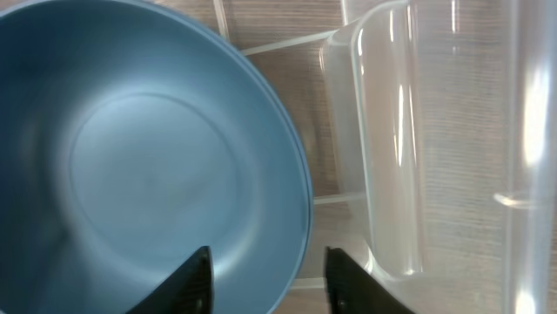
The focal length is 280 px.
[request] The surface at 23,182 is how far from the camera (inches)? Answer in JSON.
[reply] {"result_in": 6.9}
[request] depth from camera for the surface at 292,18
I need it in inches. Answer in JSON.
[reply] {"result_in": 6.6}
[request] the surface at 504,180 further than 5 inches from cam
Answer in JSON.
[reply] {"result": true}
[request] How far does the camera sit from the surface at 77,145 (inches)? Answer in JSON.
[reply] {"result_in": 7.1}
